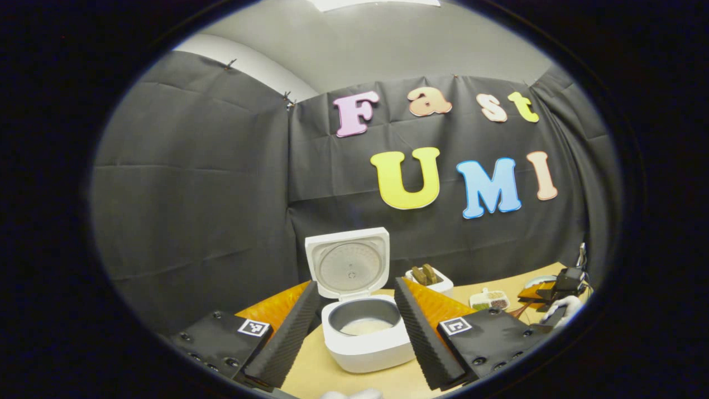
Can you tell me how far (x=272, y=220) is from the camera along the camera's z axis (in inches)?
36.42

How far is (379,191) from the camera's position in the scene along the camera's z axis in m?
0.955

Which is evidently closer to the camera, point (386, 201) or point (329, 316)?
point (329, 316)

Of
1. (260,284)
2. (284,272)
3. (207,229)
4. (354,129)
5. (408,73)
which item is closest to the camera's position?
(207,229)

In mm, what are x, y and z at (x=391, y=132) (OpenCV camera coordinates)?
(213, -444, 958)

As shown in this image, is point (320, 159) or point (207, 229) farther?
point (320, 159)

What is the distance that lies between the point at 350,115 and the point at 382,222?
0.791 m

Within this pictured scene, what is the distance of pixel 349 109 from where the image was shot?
1.048 metres

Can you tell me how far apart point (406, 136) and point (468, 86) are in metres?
0.672

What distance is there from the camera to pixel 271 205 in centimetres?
94.0

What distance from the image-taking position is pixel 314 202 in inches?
41.36

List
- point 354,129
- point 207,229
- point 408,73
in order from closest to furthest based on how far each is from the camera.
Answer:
point 207,229 → point 354,129 → point 408,73

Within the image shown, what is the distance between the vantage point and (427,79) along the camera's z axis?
34.70 inches

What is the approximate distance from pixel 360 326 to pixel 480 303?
1.678 ft

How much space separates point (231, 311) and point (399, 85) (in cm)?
178.0

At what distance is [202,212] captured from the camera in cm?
55.1

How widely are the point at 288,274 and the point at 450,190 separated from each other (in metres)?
1.066

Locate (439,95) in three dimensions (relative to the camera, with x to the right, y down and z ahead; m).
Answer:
(0.537, -0.748, 0.852)

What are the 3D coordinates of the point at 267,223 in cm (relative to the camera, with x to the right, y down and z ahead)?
(-47.8, 14.9, 89.1)

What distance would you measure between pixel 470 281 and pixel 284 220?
1.195 m

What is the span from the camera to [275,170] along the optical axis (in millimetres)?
1007

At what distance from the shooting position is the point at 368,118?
1.004 metres

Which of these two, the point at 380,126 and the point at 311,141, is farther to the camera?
the point at 311,141
